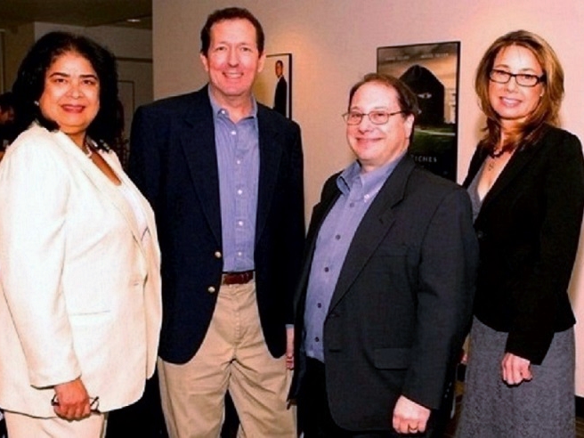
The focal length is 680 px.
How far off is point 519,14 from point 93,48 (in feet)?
9.17

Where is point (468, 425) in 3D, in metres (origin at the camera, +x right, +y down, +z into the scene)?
(0.58, 0.68, 2.24)

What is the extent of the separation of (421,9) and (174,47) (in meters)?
3.04

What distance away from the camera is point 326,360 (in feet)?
6.22

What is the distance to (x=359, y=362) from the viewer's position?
6.06ft

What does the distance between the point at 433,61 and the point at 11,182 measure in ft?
10.8

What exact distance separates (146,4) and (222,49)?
5917mm

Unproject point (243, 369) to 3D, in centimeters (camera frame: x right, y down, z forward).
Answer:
(-17, 54, 242)

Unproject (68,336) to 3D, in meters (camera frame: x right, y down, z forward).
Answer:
(-0.58, 0.30, 1.74)

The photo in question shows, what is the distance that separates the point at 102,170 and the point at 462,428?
1.44m

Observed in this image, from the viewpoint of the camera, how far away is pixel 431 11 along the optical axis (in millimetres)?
4396

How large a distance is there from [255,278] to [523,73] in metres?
1.09

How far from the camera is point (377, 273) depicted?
1.81 meters

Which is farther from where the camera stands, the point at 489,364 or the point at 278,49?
the point at 278,49

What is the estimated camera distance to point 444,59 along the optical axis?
14.2ft

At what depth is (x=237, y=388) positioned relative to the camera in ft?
8.18

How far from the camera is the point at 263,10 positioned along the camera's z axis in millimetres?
5715

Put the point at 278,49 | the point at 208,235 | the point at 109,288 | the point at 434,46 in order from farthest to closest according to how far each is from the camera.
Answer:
1. the point at 278,49
2. the point at 434,46
3. the point at 208,235
4. the point at 109,288

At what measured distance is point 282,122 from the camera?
2467 millimetres

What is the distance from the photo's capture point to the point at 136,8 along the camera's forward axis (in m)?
8.01

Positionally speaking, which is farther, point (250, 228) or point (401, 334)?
point (250, 228)

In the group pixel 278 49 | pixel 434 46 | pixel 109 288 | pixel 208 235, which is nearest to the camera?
pixel 109 288

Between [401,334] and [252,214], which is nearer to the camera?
[401,334]
